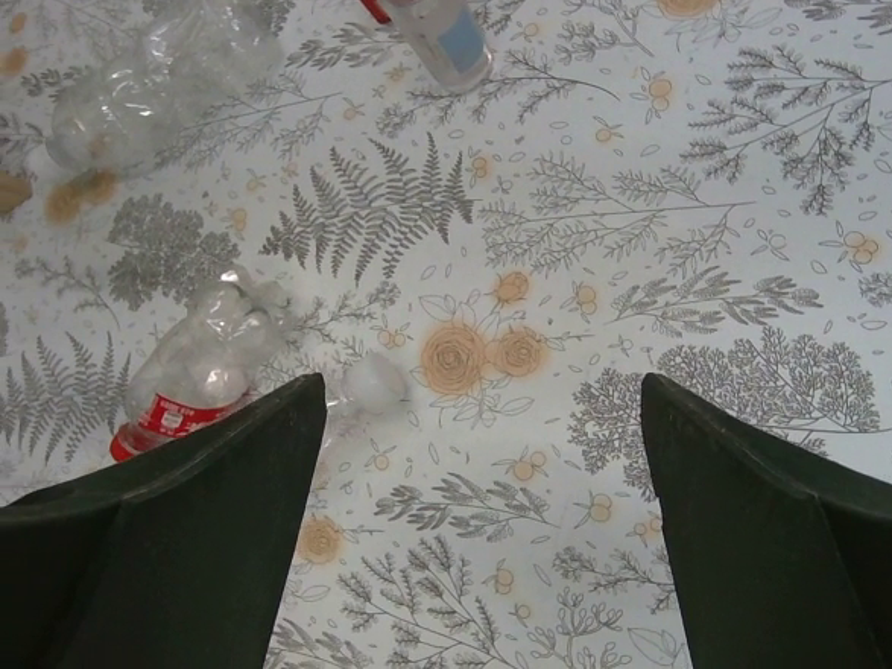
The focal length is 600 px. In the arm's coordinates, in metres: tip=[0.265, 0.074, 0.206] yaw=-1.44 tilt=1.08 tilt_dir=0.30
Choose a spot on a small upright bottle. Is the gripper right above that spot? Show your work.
Small upright bottle: at (433, 8)
Going straight down, the gripper lands at: (590, 406)
Gap right in the picture ≈ -0.063 m
Gap up in the picture ≈ 0.203 m
Picture right, in the arm's axes = (cos(yaw), sin(yaw)) = (cos(-1.44), sin(-1.44)) = (0.130, -0.991)
Picture up, in the arm's axes = (-sin(yaw), cos(yaw)) = (0.991, 0.130)
Move = gap right · picture right + gap up · picture up = -0.063 · (0.130, -0.991) + 0.203 · (0.991, 0.130) = (0.193, 0.089) m
Goal = tip + move = (0.265, 0.074) + (0.193, 0.089) = (0.458, 0.163) m
Length of the move = √(0.193² + 0.089²) = 0.213 m
Lined up (within 0.02 m)? 0.213 ≥ 0.02, so no
